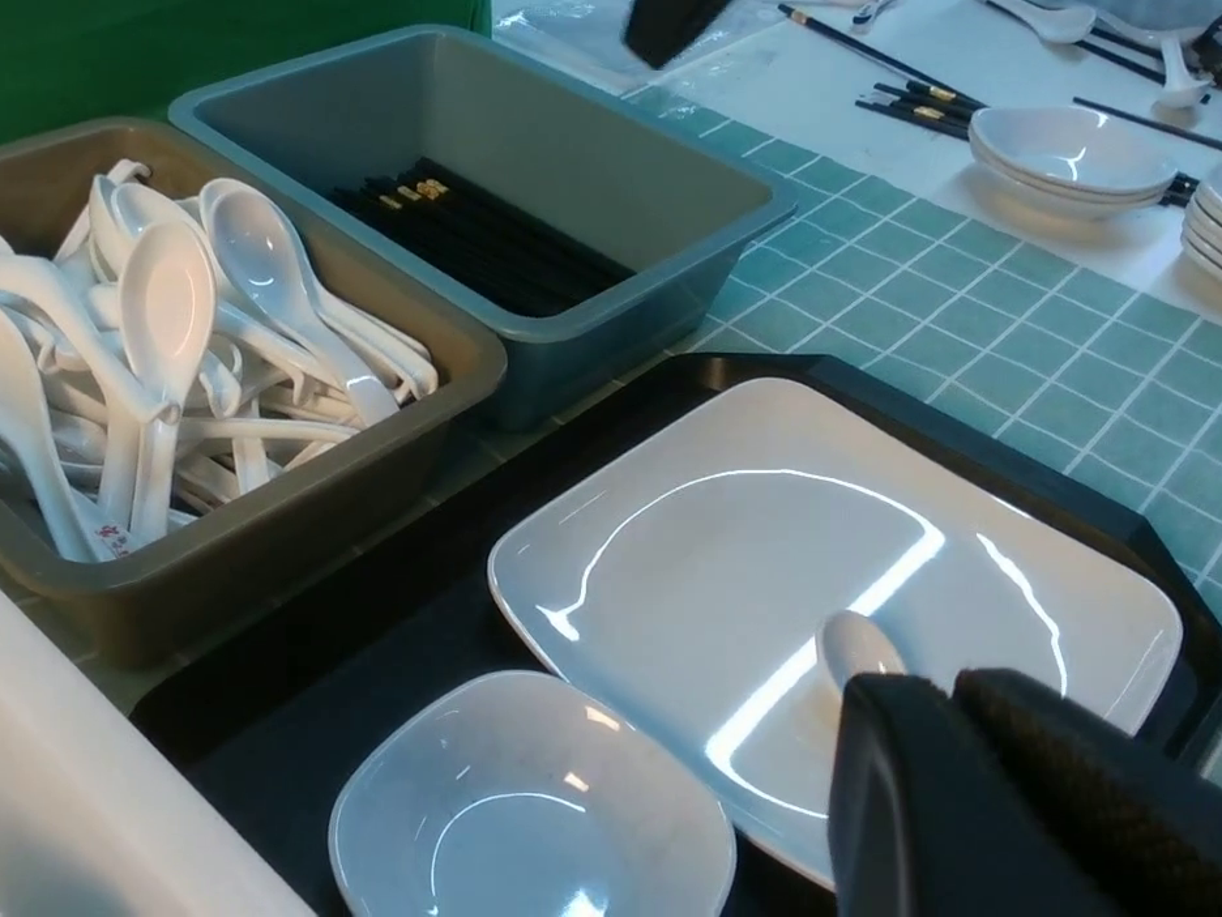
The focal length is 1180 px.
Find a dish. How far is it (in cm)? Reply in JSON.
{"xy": [518, 810], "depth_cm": 44.0}
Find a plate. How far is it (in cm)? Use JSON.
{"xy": [773, 516], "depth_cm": 56.9}
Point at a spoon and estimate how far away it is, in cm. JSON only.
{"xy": [855, 647], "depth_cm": 48.0}
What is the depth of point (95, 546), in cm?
45.3
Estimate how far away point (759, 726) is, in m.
0.476
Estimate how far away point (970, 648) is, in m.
0.513
